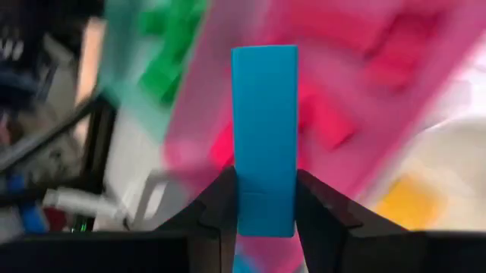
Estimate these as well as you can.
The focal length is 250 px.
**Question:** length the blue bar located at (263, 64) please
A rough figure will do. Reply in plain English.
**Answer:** I'd say 7 cm.

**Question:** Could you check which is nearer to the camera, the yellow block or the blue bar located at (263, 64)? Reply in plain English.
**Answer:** Should be the blue bar.

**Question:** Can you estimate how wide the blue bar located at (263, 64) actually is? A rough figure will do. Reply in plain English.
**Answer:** The blue bar located at (263, 64): about 2 cm.

